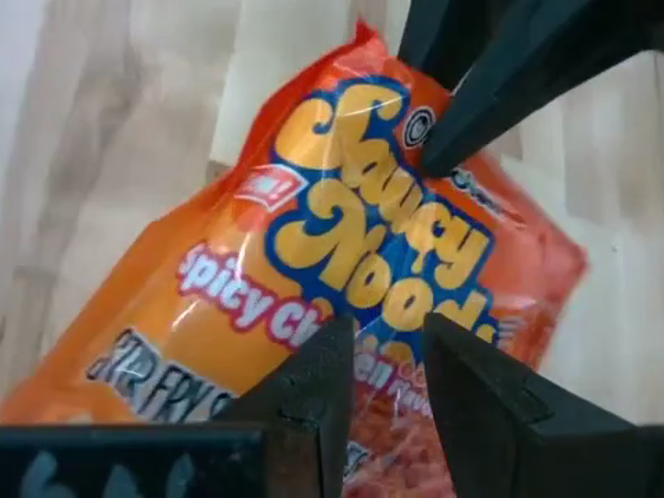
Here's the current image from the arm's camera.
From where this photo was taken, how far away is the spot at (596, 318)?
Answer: 0.214 m
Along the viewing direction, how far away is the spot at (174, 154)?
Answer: 0.149 m
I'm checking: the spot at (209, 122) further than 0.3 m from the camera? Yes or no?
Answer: no
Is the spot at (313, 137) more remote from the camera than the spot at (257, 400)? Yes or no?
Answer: yes
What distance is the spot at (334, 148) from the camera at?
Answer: 0.101 m
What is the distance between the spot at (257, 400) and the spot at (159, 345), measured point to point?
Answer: 0.036 m
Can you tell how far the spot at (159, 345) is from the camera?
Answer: 0.091 m
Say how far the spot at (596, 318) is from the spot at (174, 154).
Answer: 0.204 m
